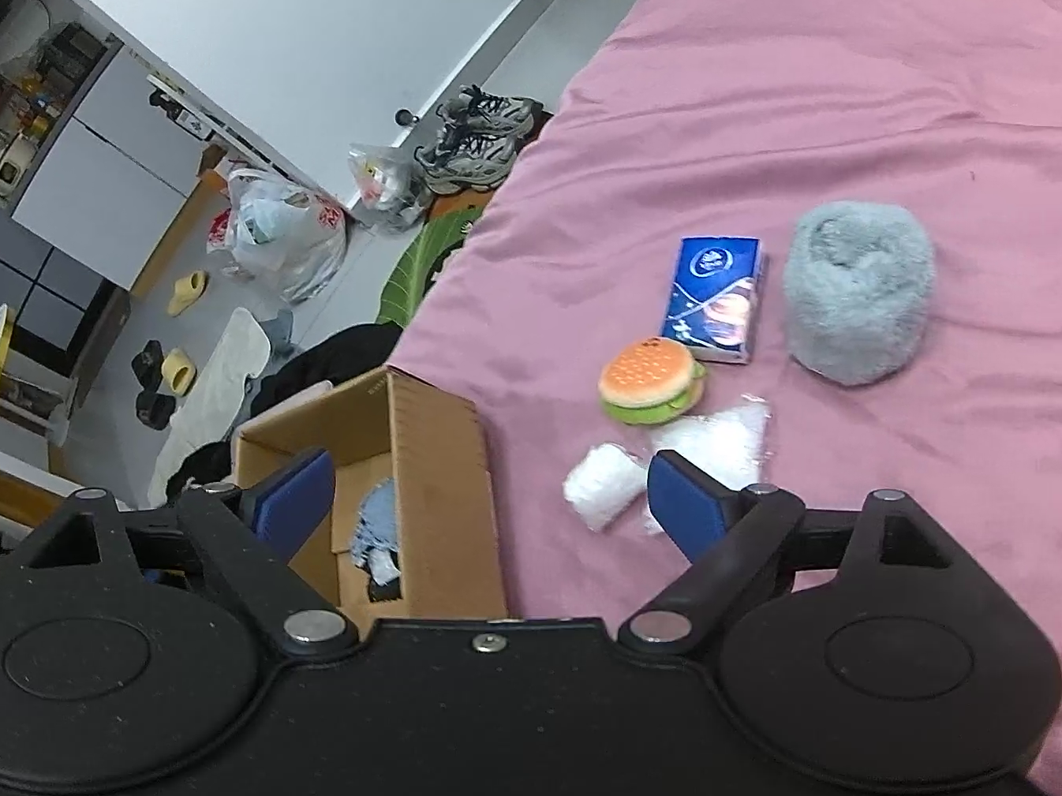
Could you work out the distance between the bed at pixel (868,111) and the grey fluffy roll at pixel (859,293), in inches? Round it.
~7 inches

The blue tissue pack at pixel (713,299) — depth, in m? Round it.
~0.31 metres

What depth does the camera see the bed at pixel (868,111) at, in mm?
~302 millimetres

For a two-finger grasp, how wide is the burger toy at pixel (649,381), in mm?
~55 millimetres

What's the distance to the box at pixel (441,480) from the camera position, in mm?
~310 millimetres

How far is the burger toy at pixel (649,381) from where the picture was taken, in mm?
~294 millimetres

